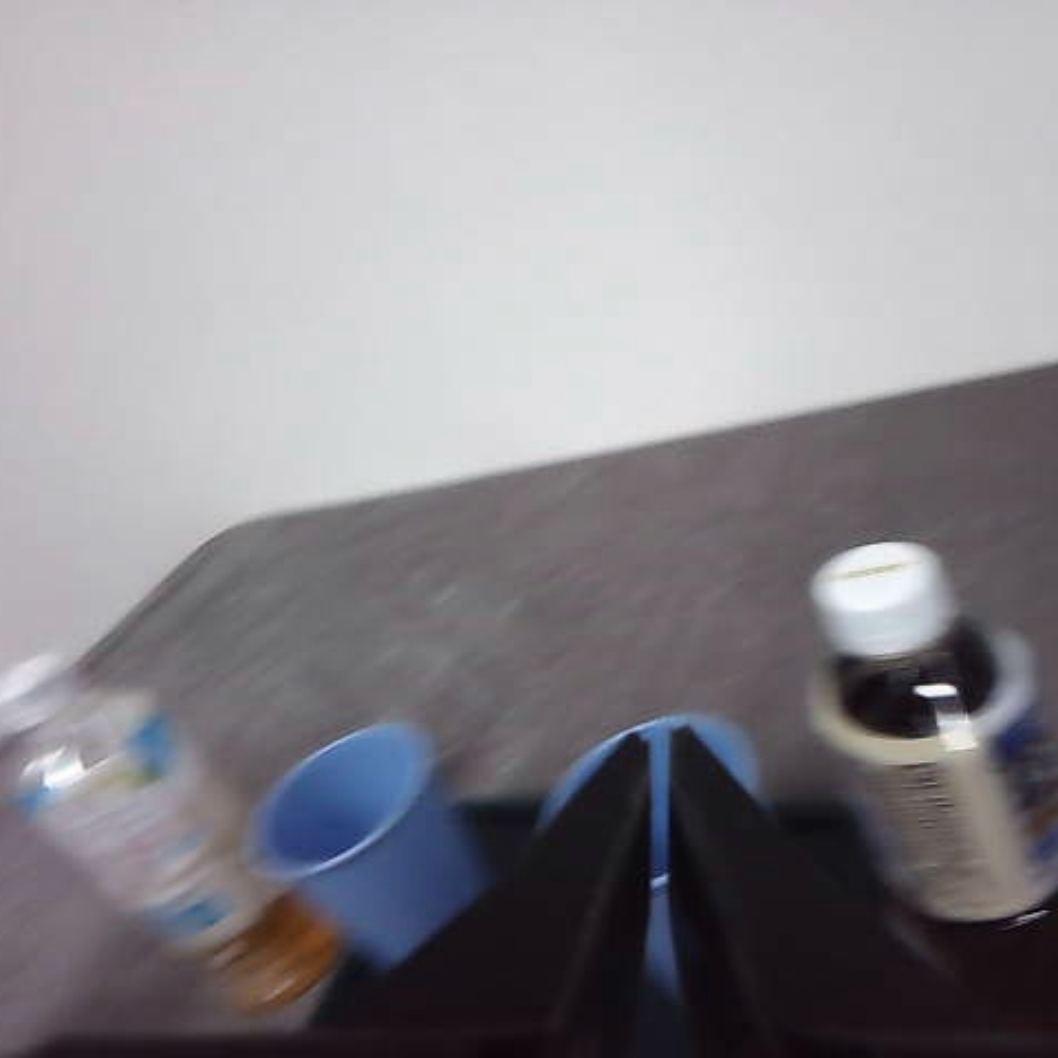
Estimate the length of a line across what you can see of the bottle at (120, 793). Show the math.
Physical size ~ 21.1 cm
Opposite edges: (15, 665), (289, 1000)
Size in the image = sqrt((289 - 15)**2 + (1000 - 665)**2) = 433 px
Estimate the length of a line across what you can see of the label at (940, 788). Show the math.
Physical size ~ 5.7 cm
Opposite edges: (866, 811), (1054, 755)
Size in the image = sqrt((1054 - 866)**2 + (811 - 755)**2) = 196 px
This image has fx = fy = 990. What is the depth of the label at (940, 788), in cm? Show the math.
Depth = focal length * physical size / size in the image = 990 * 5.7 / 196 = 28.8 cm
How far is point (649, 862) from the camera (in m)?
0.111
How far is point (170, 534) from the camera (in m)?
1.123
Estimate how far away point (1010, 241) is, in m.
0.694
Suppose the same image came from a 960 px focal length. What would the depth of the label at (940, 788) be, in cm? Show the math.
Depth = focal length * physical size / size in the image = 960 * 5.7 / 196 = 27.9 cm
